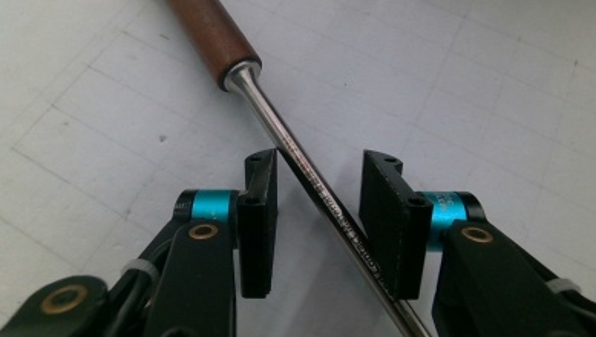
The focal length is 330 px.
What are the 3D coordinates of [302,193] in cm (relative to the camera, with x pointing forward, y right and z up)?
(11.4, 0.1, -0.9)

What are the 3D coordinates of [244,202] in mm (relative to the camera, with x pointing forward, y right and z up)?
(70, -11, -7)

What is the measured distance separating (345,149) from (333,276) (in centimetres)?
4.4

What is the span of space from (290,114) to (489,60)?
0.087 meters

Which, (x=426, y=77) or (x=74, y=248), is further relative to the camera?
(x=426, y=77)

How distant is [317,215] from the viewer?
112 mm

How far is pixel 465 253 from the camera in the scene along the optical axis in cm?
6.4

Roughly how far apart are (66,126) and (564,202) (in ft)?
0.587

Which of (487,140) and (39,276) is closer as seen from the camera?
(39,276)

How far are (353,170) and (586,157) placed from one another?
0.088m

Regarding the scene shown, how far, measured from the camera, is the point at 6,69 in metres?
0.122

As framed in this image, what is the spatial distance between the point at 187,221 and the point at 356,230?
0.042 meters

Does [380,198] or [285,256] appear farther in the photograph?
[285,256]

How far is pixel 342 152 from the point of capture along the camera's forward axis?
120 mm

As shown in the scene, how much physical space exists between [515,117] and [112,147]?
151 mm

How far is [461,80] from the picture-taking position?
0.134m

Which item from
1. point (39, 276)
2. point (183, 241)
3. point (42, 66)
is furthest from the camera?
point (42, 66)

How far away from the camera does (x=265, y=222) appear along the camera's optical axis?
0.232 ft

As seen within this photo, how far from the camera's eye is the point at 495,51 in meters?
0.141

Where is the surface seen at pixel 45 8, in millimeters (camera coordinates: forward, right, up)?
(133, -105, 67)

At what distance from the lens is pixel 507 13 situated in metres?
0.149

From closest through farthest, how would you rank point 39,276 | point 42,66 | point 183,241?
point 183,241
point 39,276
point 42,66

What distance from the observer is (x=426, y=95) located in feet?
0.429
